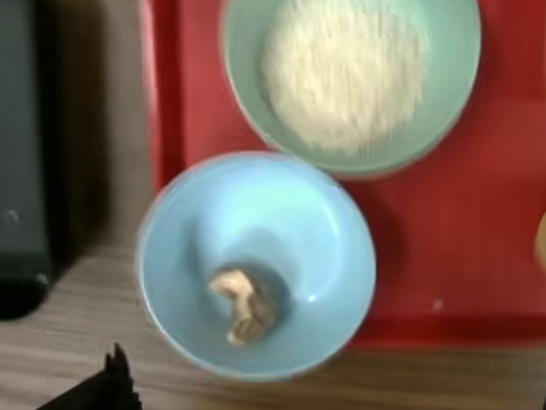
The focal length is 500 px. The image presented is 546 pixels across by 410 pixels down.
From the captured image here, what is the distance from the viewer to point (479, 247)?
0.28m

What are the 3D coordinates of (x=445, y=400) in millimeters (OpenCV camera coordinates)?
(112, 127, 308)

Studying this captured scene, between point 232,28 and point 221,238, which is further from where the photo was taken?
point 221,238

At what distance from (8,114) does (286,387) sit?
8.80 inches

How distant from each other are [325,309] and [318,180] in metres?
0.08

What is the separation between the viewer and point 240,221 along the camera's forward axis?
11.29 inches

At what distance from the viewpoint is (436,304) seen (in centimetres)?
29.4

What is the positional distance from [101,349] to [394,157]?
0.21m

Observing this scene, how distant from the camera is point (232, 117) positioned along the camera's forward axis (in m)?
0.28

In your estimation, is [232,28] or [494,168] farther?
[494,168]

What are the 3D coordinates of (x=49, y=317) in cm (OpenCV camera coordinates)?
(-13.3, 6.8, 31.7)

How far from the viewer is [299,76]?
0.26 meters

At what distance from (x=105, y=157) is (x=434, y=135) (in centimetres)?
18.1

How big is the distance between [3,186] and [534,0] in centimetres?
31.0

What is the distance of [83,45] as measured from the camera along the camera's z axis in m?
0.28

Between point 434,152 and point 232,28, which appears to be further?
point 434,152

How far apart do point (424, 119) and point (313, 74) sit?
0.06 m

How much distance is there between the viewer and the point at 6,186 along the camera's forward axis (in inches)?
11.73

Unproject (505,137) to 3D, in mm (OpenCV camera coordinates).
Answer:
(133, -39, 272)

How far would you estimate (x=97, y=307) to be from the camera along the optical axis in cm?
31.3

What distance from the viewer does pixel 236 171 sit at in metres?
0.24
